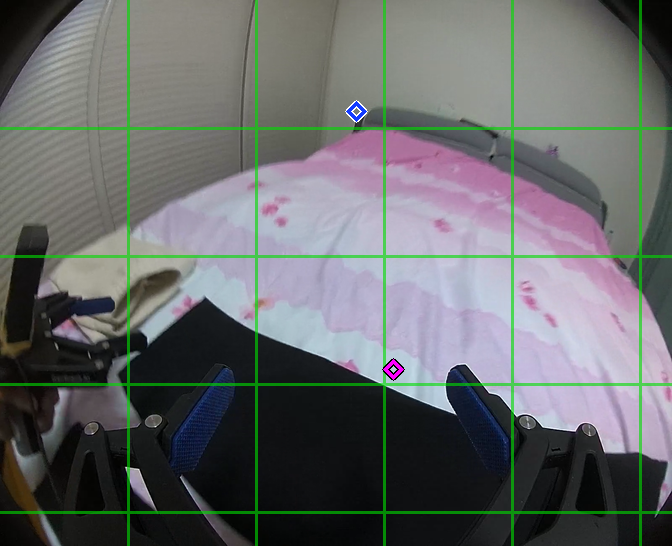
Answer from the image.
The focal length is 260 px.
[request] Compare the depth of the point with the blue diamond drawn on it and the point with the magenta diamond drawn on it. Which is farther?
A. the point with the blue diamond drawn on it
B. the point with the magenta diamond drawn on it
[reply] A
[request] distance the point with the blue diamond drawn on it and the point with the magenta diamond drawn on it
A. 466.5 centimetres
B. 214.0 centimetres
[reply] B
